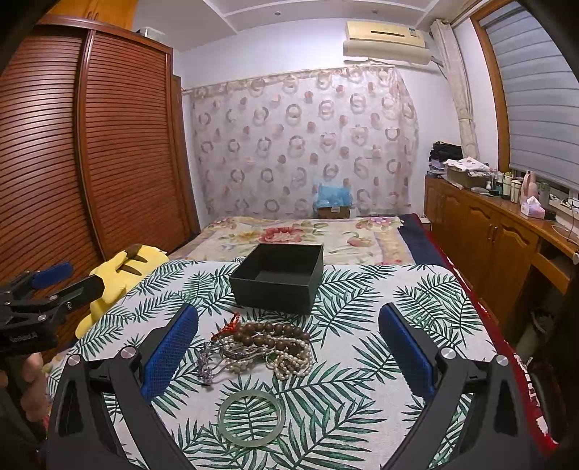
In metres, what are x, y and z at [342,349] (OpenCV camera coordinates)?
(0.069, 0.137, 0.260)

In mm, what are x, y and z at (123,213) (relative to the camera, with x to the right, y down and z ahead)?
(-815, -152, 875)

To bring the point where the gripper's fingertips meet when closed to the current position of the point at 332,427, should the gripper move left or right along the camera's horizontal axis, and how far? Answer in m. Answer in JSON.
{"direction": "right", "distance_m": 0.043}

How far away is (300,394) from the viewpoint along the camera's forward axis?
0.679ft

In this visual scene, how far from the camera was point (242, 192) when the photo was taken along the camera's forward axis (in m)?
2.299

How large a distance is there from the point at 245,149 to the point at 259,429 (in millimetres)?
2296

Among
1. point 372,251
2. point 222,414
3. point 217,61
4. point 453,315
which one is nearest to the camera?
point 222,414

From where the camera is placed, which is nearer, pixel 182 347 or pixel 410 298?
pixel 182 347

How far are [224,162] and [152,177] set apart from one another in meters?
1.204

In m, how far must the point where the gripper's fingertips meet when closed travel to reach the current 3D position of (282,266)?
0.314

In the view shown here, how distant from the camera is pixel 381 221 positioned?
141.8 cm

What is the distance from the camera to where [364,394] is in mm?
194

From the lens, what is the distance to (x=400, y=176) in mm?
1948

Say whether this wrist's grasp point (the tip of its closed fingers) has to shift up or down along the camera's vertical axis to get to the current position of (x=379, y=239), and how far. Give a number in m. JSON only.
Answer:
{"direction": "up", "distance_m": 0.061}

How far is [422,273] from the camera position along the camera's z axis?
0.378m

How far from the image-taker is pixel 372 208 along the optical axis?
213.6 centimetres

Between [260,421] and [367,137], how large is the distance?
2237 millimetres

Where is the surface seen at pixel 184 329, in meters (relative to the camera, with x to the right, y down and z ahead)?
(-0.049, 0.041, 0.092)

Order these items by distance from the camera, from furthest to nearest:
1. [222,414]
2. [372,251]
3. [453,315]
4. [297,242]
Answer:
[297,242]
[372,251]
[453,315]
[222,414]

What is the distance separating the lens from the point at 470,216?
1198mm

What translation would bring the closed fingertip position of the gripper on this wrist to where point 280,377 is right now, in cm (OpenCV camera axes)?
(-1.0, 12.1, 9.9)

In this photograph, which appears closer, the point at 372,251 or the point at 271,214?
the point at 372,251

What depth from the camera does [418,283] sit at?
0.356 metres

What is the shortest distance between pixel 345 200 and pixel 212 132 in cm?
155.7

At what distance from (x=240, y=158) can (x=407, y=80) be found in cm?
194.4

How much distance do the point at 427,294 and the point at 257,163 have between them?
2.115 meters
